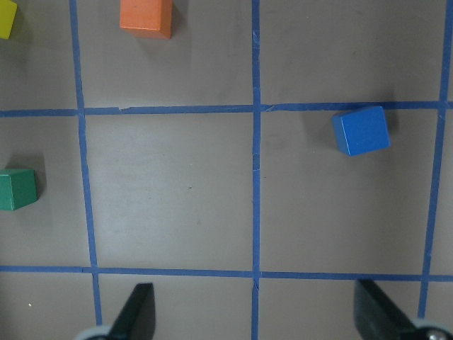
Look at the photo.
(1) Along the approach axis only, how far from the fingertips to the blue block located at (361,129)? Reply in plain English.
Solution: Still 9.3 inches.
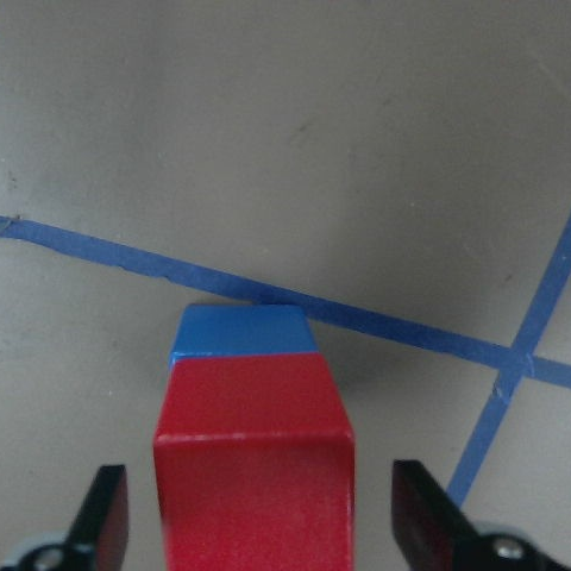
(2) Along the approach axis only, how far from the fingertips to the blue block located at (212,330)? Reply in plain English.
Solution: Still 1.7 inches.
